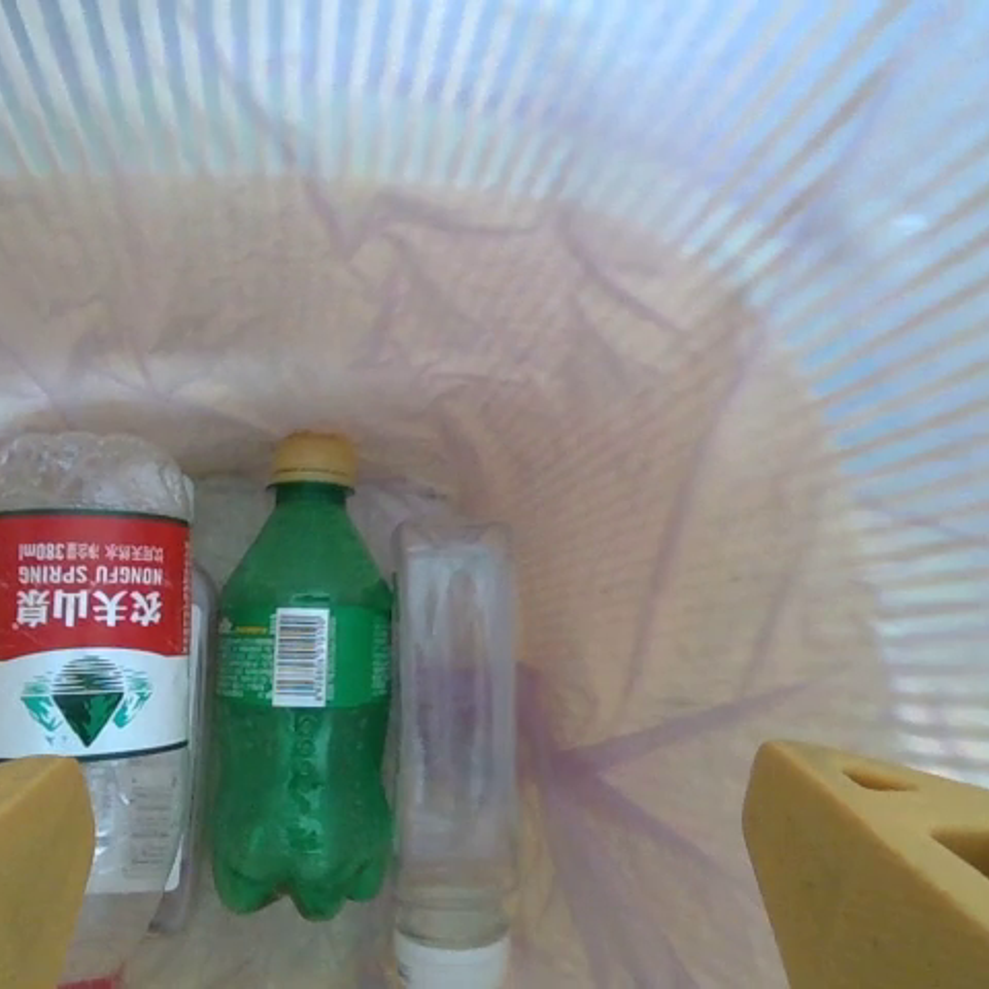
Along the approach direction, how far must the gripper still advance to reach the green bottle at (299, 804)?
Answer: About 12 cm along the axis.
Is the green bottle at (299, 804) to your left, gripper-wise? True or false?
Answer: true
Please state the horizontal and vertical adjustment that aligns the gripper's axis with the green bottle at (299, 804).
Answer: It's 3 cm left and 13 cm down.
